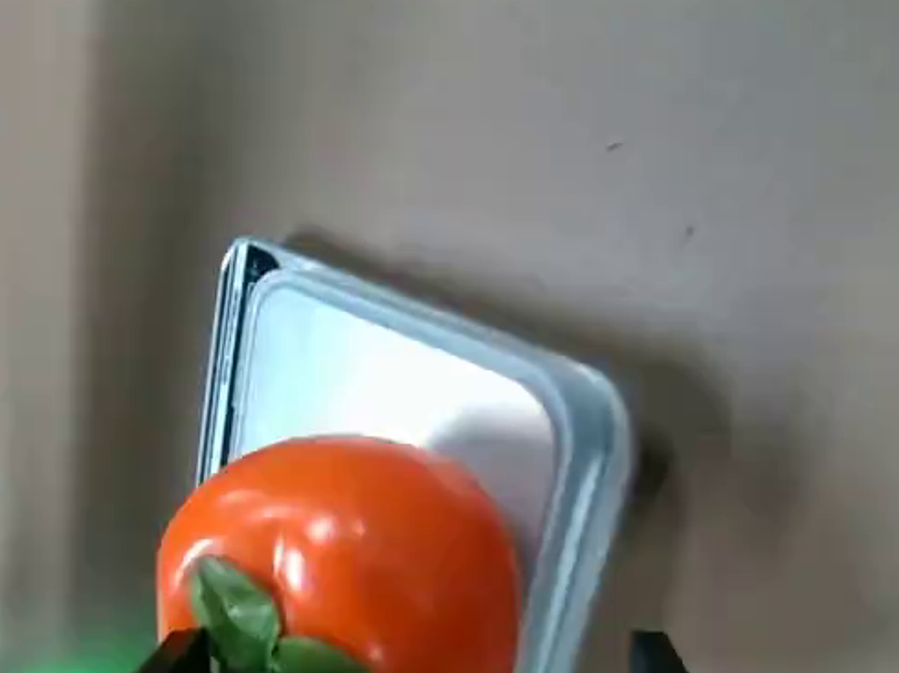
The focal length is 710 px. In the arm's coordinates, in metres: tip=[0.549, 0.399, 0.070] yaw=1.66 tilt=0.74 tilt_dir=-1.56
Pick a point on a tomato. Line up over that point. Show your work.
Tomato: at (364, 587)
Going straight down, the gripper lands at: (425, 636)
Error right in the image ≈ 0.004 m
Error up in the image ≈ 0.018 m
Image right, in the arm's axes = (cos(yaw), sin(yaw)) = (cos(1.66), sin(1.66)) = (-0.089, 0.996)
Image up, in the arm's axes = (-sin(yaw), cos(yaw)) = (-0.996, -0.089)
Move = error right × image right + error up × image up = 0.004 × (-0.089, 0.996) + 0.018 × (-0.996, -0.089) = (-0.018, 0.002) m
New position = tip + move = (0.549, 0.399) + (-0.018, 0.002) = (0.531, 0.401) m
Length of the move = √((-0.018)² + 0.002²) = 0.018 m
Lined up before moving (within 0.02 m)? 0.018 < 0.02, so yes
